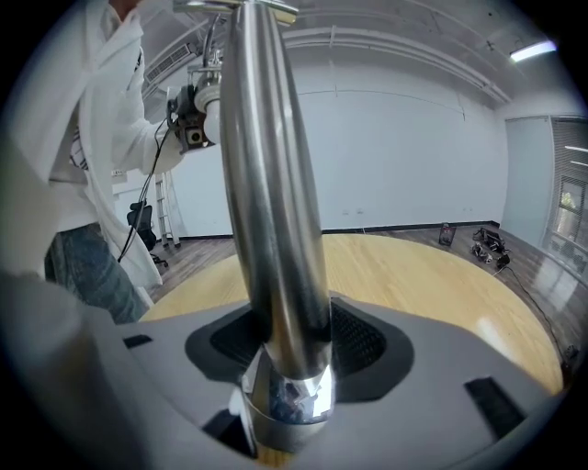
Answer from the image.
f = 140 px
Query: I'd like to know which is nearer the camera: the point at <220, 250> or the point at <209, 271>. Use a full sentence.
Result: Of the point at <220, 250> and the point at <209, 271>, the shallower in depth is the point at <209, 271>.
Query: Distance between the post at <271, 202> and the point at <354, 108> please
Use a full sentence.
Result: The straight-line distance between the post at <271, 202> and the point at <354, 108> is 238.3 centimetres.
Query: Does the gap between the lens and the post at <271, 202> exceed 4.4 centimetres? Answer yes or no.
Result: Yes
